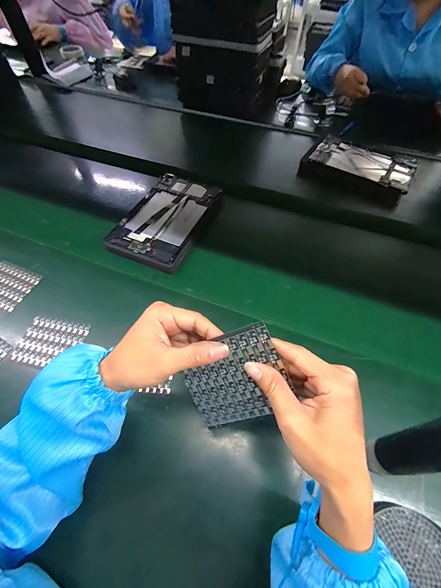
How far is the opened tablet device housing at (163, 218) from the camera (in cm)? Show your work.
Opposite edges: (104, 245), (221, 190)
Physical size ≈ 27.4 cm
Size in pixels = sqrt((221 - 104)^2 + (245 - 190)^2) = 129 px
Focal length ≈ 260 px
Distance = focal length * physical size / size in pixels = 260 * 27.4 / 129 = 55.2 cm
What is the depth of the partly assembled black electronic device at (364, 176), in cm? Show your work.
Opposite edges: (307, 152), (409, 188)
Physical size ≈ 28.0 cm
Size in pixels = sqrt((409 - 307)^2 + (188 - 152)^2) = 108 px
Distance = focal length * physical size / size in pixels = 260 * 28.0 / 108 = 67.4 cm
